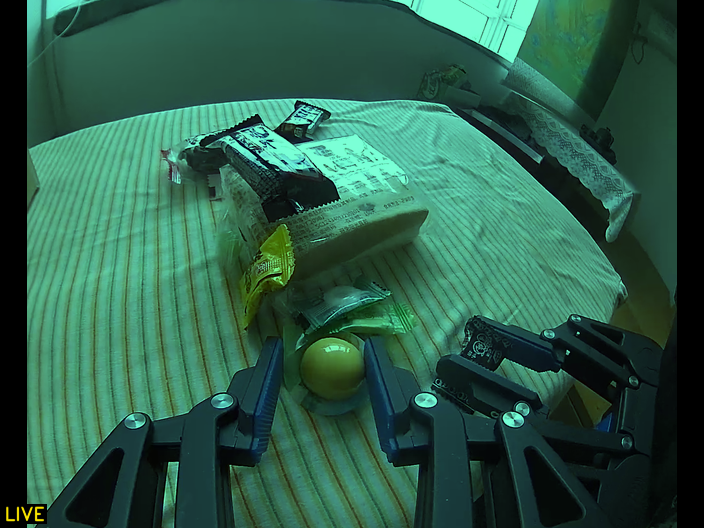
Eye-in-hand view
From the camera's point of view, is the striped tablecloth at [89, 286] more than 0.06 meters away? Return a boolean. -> True
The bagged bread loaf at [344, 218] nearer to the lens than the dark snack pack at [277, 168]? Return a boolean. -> False
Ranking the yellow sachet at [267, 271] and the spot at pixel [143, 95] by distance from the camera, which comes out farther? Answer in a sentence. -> The spot at pixel [143, 95] sits farther back.
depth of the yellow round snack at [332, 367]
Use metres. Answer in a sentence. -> I'd say 0.11 meters.
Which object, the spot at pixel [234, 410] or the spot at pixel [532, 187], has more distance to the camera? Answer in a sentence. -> The spot at pixel [532, 187] is further away.
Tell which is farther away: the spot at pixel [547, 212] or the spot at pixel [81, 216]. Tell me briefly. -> Looks like the spot at pixel [547, 212].
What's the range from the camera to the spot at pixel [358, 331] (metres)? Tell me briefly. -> Somewhere near 0.13 meters.
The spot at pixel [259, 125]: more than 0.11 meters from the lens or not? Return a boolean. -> True
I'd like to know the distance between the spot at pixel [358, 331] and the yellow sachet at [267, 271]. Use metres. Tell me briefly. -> Just about 0.05 meters.
